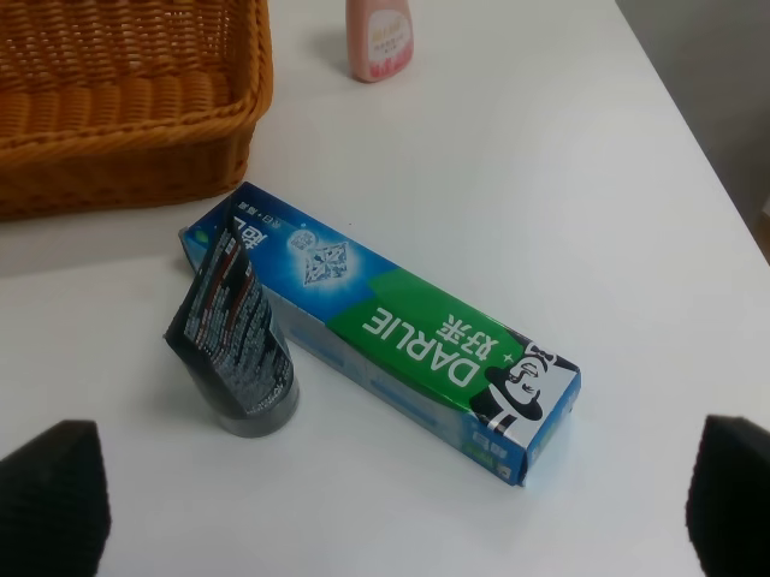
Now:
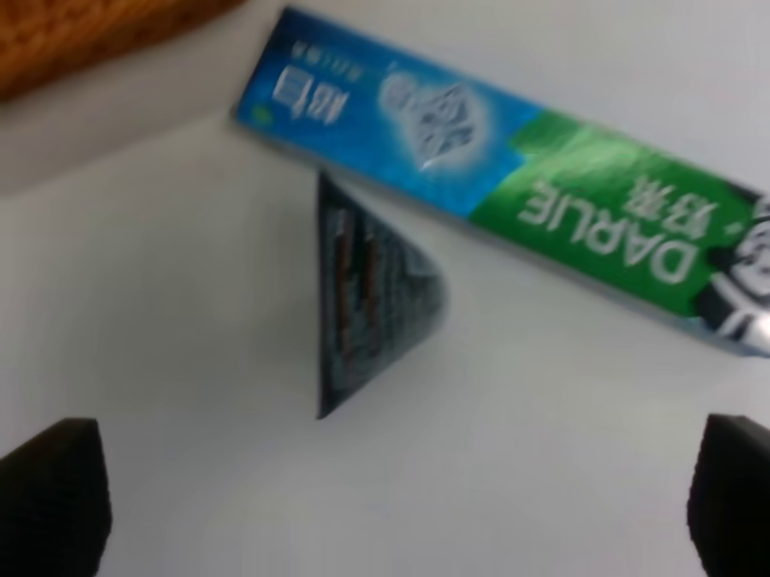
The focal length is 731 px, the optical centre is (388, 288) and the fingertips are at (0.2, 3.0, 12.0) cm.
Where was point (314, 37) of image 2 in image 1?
[255, 202]
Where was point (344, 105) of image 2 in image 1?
[262, 240]
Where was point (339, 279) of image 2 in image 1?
[216, 279]
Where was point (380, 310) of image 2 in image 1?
[238, 328]
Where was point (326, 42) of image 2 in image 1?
[262, 206]
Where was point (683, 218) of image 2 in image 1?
[474, 346]
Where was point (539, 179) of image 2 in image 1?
[381, 306]
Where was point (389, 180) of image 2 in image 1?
[278, 288]
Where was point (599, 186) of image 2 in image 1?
[421, 317]
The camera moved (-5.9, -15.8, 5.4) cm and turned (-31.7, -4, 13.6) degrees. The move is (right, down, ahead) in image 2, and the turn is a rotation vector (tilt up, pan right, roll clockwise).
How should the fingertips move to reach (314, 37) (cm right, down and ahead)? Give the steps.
In image 1: (255, 202)
Lens distortion: small
Without the rotation = (255, 202) rotated by (31.7, 4, -13.6) degrees = (205, -241)
Shift in y = -241 - 37 = -278 px
Pixels from centre = -241 - 288 = -529 px
Depth = (focal length * move down - pixels from centre * move ahead) / shift = (731 * (-15.8) - (-529) * 5.4) / (-278) = (-11549.8 - (-2856.6)) / (-278) = -8693.2 / (-278) = 31.3 cm
Right of the camera = (x - centre x) * depth / focal length = (314 - 388) * 31.3 / 731 = -3.2 cm
Down from the camera = (y - centre y) * depth / focal length = (37 - 288) * 31.3 / 731 = -10.7 cm
From the fingertips = (right, down, depth) - fingertips = (-3.2, -10.7, 31.3) - (0.2, 3.0, 12.0) = (-3.4, -13.7, 19.3) cm
Between the fingers? no
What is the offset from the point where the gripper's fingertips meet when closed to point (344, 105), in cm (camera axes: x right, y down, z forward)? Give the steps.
In image 1: (262, 240)
Lens distortion: small
Without the rotation = (262, 240) rotated by (31.7, 4, -13.6) degrees = (230, -189)
Shift in y = -189 - 105 = -294 px
Pixels from centre = -189 - 288 = -477 px
Depth = (focal length * move down - pixels from centre * move ahead) / shift = (731 * (-15.8) - (-477) * 5.4) / (-294) = (-11549.8 - (-2575.8)) / (-294) = -8974 / (-294) = 30.5 cm
Right of the camera = (x - centre x) * depth / focal length = (344 - 388) * 30.5 / 731 = -1.8 cm
Down from the camera = (y - centre y) * depth / focal length = (105 - 288) * 30.5 / 731 = -7.6 cm
From the fingertips = (right, down, depth) - fingertips = (-1.8, -7.6, 30.5) - (0.2, 3.0, 12.0) = (-2.0, -10.6, 18.5) cm
Between the fingers? no
